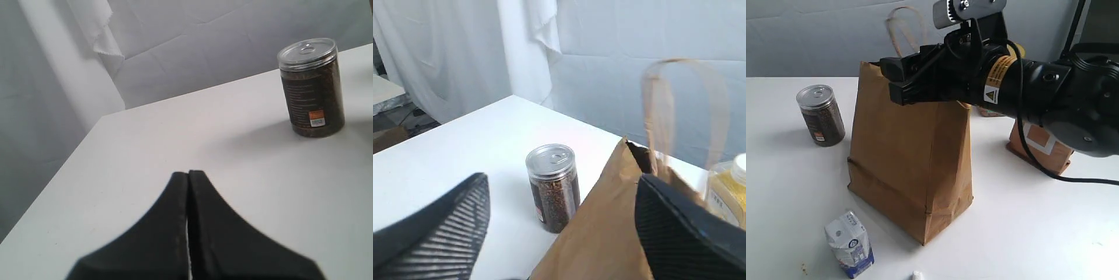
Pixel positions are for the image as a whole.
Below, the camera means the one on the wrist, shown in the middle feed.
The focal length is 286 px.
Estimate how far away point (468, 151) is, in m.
0.723
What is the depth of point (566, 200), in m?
0.421
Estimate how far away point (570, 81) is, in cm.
107.1
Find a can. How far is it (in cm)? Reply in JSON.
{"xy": [554, 186], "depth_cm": 40.0}
